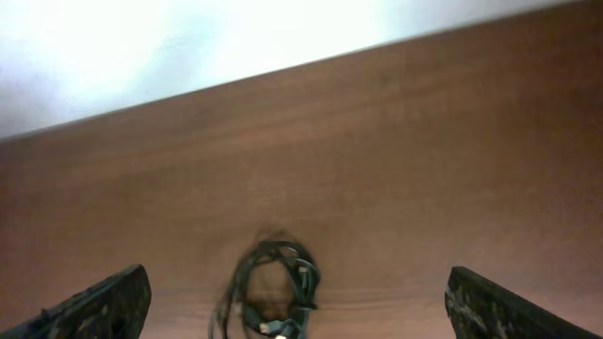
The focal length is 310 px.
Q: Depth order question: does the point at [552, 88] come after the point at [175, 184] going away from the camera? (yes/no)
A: No
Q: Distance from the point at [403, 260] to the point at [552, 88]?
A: 33.3cm
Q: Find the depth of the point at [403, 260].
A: 42.9cm
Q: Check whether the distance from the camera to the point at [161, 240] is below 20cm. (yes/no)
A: No
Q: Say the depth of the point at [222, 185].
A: 53.7cm
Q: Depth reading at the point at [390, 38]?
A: 52.1cm
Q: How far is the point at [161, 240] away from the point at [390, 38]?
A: 53.1cm
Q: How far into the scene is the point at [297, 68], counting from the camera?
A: 56.7cm
